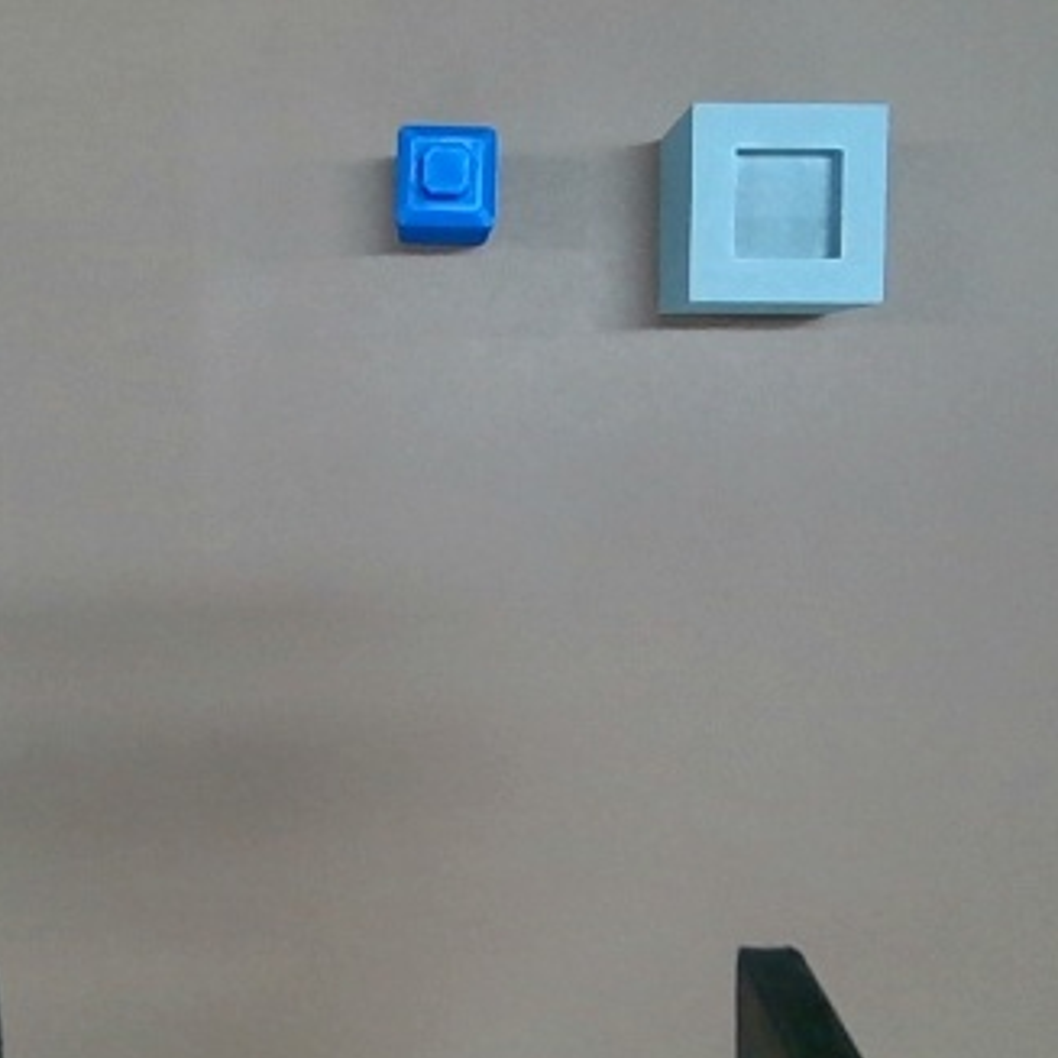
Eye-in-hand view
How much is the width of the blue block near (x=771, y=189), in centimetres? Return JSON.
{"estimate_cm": 10.4}
